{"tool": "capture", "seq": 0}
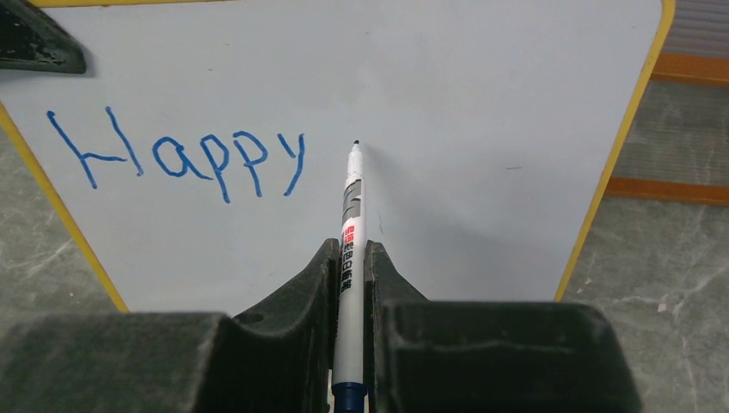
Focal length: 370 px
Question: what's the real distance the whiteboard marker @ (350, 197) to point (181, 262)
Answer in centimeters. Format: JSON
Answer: {"answer_cm": 15.7}

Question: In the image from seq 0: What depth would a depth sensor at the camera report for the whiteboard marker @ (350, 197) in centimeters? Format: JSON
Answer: {"answer_cm": 16.3}

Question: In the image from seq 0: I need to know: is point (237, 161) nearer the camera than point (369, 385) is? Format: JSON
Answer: {"answer": false}

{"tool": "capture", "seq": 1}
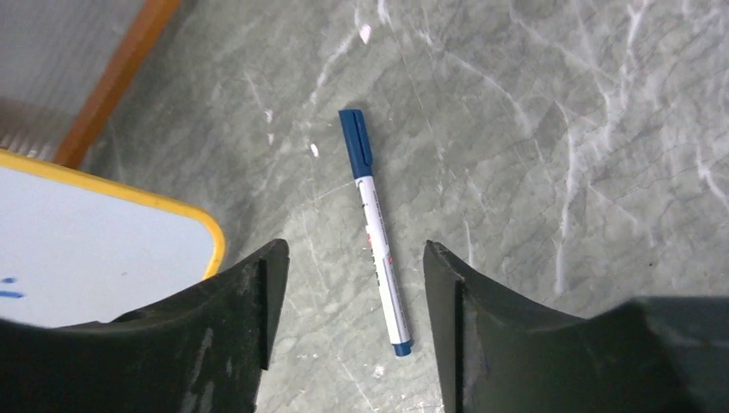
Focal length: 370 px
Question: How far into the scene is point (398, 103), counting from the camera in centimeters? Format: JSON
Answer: {"answer_cm": 21.3}

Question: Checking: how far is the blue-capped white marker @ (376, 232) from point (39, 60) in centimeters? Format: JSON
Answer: {"answer_cm": 31.5}

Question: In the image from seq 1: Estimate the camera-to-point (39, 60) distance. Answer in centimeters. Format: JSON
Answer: {"answer_cm": 30.0}

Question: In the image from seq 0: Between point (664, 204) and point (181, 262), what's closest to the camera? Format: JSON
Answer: {"answer": "point (181, 262)"}

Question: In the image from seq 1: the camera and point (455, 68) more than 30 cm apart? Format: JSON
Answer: {"answer": false}

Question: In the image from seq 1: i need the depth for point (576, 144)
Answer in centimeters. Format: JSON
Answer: {"answer_cm": 18.6}

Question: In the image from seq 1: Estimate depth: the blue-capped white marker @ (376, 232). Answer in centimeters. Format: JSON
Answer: {"answer_cm": 21.1}

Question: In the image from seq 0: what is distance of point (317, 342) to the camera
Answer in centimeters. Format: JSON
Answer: {"answer_cm": 8.5}

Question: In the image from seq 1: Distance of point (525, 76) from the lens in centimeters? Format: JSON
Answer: {"answer_cm": 19.4}

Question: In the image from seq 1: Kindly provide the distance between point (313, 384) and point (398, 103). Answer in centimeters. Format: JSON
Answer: {"answer_cm": 17.3}

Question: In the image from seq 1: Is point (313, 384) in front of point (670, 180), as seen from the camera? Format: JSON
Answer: {"answer": false}

